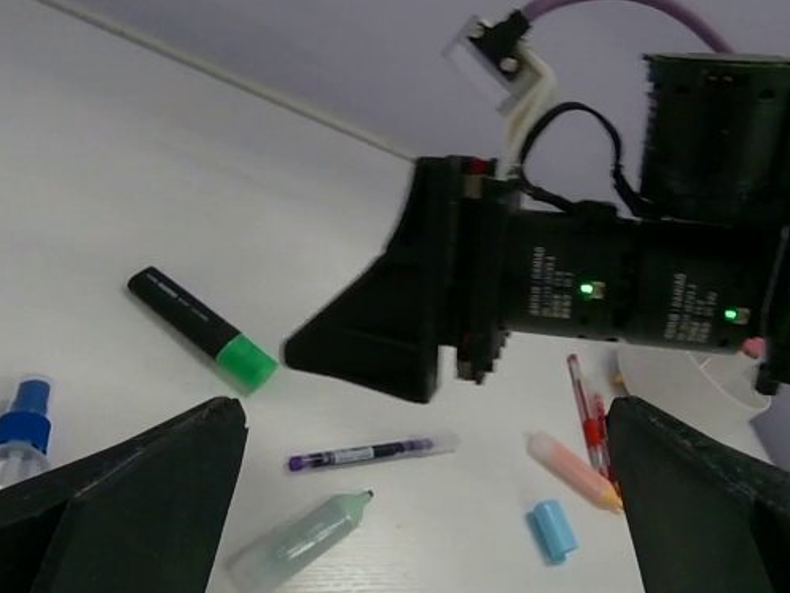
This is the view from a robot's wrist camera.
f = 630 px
Query: Must the end effector translate rightward to align with the blue eraser?
Result: Yes.
Query: What's the along-axis gap between the gripper tips and the blue eraser? (in cm) Tell me briefly.
Result: 10.1 cm.
